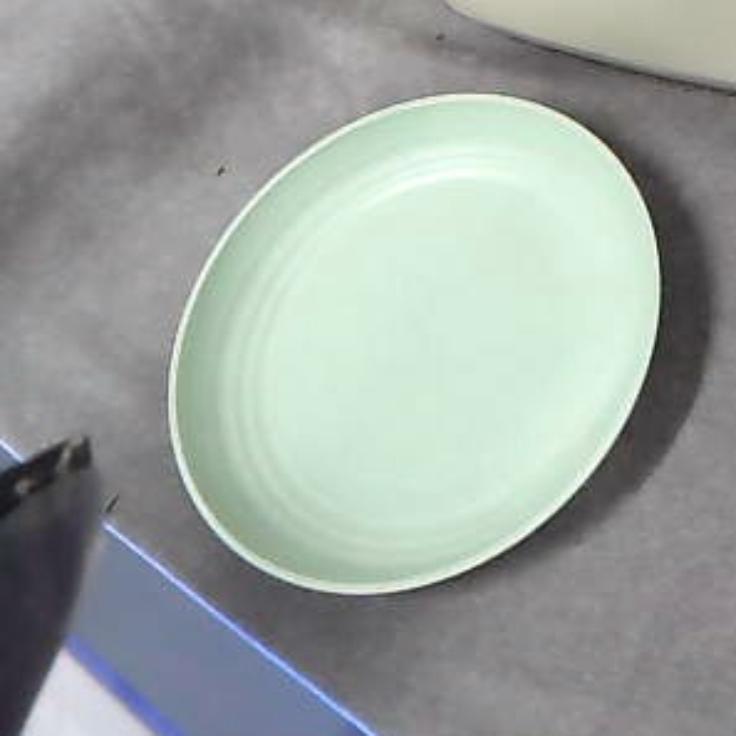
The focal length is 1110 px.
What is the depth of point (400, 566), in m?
0.37
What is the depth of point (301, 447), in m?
0.42
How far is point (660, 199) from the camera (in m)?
0.42
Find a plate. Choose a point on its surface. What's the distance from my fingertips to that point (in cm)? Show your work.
Where the fingertips would meet: at (494, 467), depth ≈ 13.4 cm
Plate: at (216, 283), depth ≈ 45.4 cm
Ahead = object depth - fingertip depth = 45.4 - 13.4 = 32.0 cm
Right of the fingertips ≈ -11.3 cm
Down from the fingertips ≈ -1.3 cm
Total distance = √(ahead² + right² + down²) = √(32.0² + (-11.3)² + (-1.3)²) = 34.0 cm
